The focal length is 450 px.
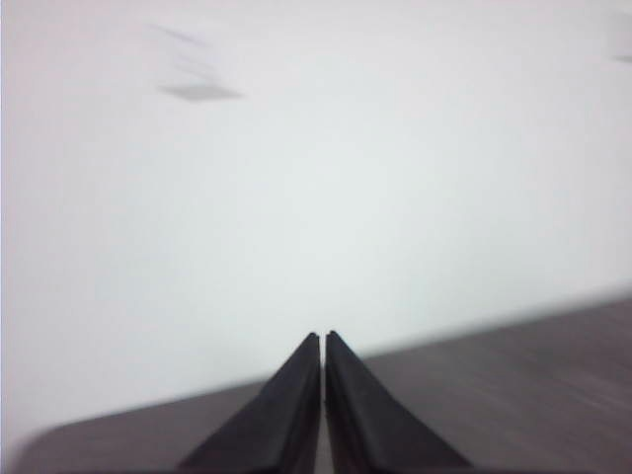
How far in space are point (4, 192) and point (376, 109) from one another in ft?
1.788

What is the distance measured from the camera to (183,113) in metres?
0.639

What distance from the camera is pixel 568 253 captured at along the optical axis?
0.923 metres

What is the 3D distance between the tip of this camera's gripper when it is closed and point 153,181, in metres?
0.589

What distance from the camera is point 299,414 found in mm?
84

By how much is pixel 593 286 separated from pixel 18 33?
3.616 feet

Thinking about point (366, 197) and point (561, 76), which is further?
point (561, 76)

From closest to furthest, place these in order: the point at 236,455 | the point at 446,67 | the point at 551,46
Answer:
the point at 236,455 → the point at 446,67 → the point at 551,46

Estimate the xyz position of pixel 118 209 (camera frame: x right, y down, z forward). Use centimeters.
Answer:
(-29.2, -4.0, 64.1)

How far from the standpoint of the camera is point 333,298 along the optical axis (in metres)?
0.777

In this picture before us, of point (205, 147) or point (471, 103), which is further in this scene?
point (471, 103)

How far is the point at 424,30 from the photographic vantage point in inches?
28.50

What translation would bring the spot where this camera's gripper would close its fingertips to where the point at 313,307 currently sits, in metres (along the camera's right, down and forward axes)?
(-0.018, 0.091, 0.646)

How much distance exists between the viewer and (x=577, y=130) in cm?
86.4

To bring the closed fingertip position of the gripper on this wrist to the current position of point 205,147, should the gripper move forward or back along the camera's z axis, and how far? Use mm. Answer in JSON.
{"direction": "forward", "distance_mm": 535}

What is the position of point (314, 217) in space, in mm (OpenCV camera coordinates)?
(-15, -33, 734)

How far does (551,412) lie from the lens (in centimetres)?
62.6

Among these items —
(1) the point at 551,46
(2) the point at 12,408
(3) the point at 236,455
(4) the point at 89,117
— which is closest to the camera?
(3) the point at 236,455

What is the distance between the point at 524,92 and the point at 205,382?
0.749 metres

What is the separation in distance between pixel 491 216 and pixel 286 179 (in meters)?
0.400

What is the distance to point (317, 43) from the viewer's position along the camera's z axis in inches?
26.59

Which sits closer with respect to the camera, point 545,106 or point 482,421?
point 482,421

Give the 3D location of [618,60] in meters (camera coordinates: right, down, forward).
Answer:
(0.568, -0.341, 0.863)

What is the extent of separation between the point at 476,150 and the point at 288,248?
1.240 feet

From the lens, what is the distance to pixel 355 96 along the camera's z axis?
28.03 inches

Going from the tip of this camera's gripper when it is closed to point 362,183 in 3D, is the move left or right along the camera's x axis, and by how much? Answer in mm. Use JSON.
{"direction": "right", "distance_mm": 65}

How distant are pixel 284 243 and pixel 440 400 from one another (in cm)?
33.8
